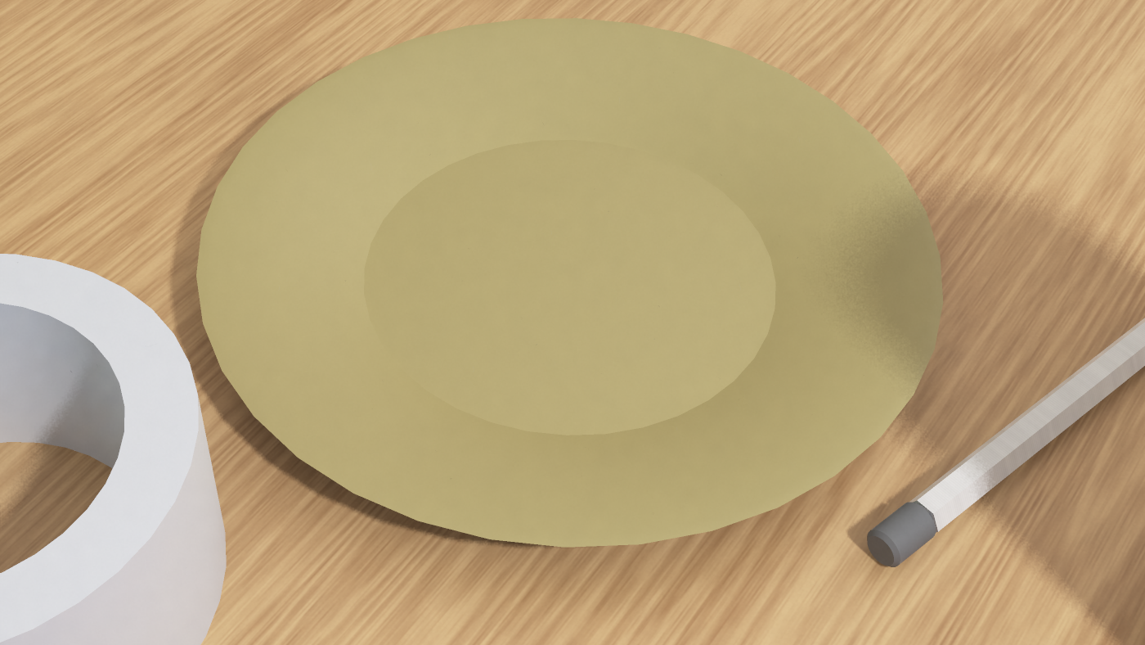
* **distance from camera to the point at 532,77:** 18.7 inches
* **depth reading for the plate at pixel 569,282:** 17.0 inches
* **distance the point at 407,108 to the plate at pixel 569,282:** 2.9 inches
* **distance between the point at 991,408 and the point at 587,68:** 6.0 inches
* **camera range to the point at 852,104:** 19.3 inches
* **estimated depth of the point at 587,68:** 18.8 inches
